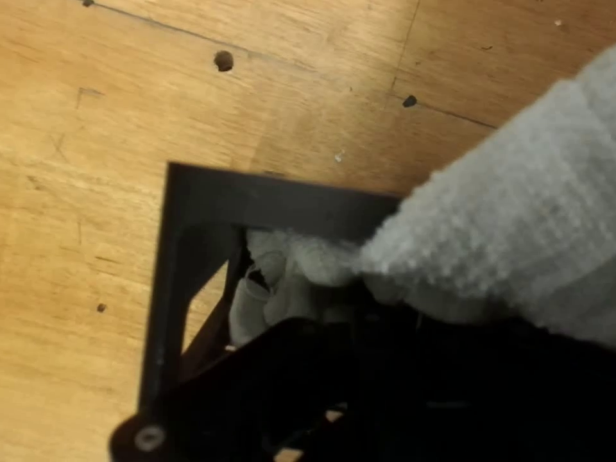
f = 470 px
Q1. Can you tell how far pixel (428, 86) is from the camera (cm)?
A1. 22.4 centimetres

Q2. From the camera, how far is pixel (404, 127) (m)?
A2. 0.225 metres

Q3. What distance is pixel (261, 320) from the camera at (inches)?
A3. 6.5 inches

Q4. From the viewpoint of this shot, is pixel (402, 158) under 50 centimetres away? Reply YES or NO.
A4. YES

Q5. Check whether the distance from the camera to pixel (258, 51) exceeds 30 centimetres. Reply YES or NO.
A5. NO

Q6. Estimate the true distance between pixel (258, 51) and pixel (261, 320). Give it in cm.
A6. 12.9 centimetres

